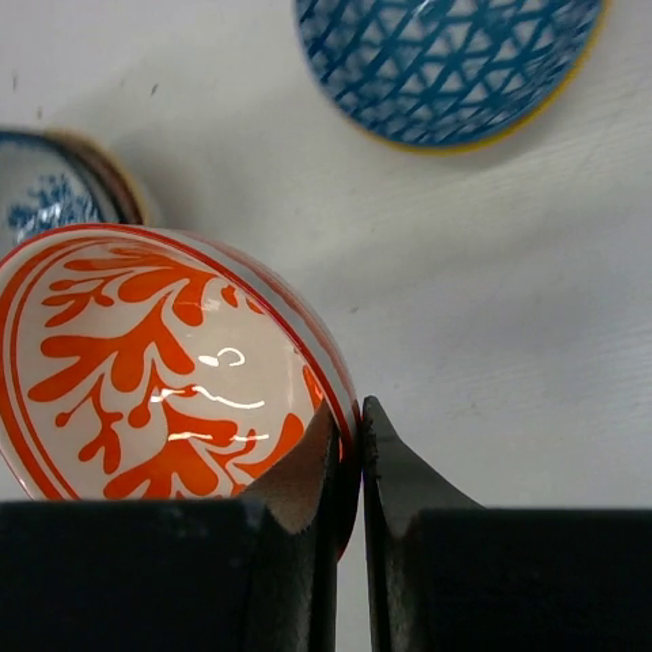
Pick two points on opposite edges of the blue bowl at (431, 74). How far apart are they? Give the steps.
Physical size: about 10.1 cm
Opposite edges: (313, 74), (568, 74)
Size in the image = 568 - 313 = 255 px
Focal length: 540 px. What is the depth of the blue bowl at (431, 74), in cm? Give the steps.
Distance from the camera = focal length * physical size / size in the image = 540 * 10.1 / 255 = 21.4 cm
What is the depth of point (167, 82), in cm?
31.1
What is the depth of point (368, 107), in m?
0.22
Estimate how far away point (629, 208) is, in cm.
24.8
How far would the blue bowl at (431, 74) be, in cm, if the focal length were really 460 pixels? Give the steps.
Distance from the camera = focal length * physical size / size in the image = 460 * 10.1 / 255 = 18.2 cm
